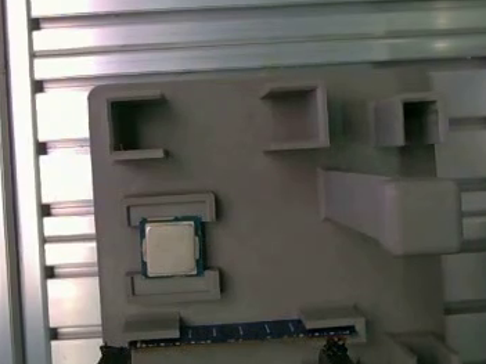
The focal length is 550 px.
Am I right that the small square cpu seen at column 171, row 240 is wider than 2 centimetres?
Yes.
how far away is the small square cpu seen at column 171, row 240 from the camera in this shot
It's roughly 33.2 centimetres from the lens.
